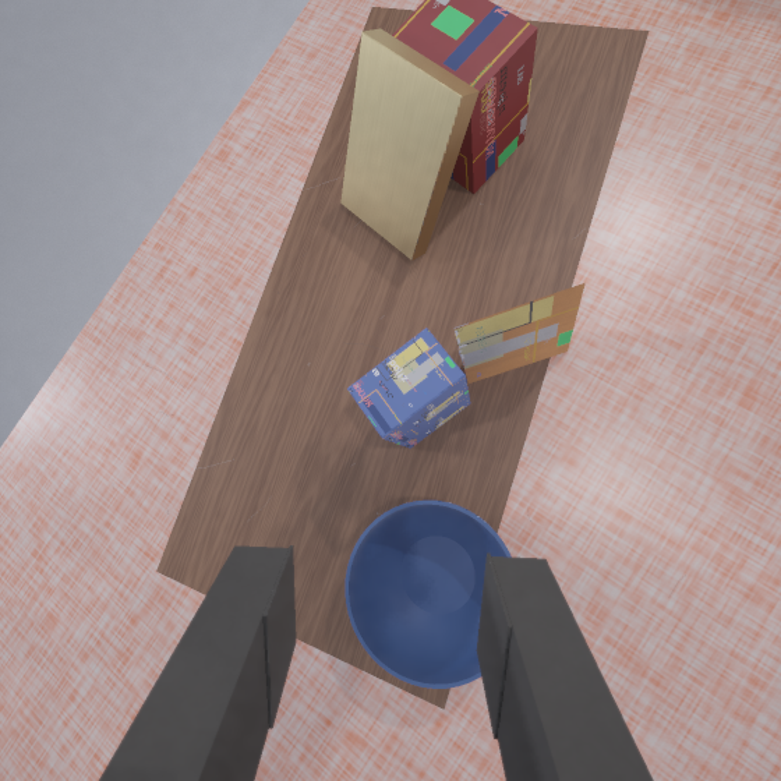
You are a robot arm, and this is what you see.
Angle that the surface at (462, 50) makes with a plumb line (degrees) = 90 degrees
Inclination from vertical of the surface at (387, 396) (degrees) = 90 degrees
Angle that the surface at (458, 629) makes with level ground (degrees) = 42 degrees
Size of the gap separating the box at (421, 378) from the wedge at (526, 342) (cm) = 0.7 centimeters
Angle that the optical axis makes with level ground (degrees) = 75 degrees
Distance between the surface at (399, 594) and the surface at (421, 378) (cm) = 14.8 centimeters
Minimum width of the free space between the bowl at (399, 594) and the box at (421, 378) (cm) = 3.3 centimeters
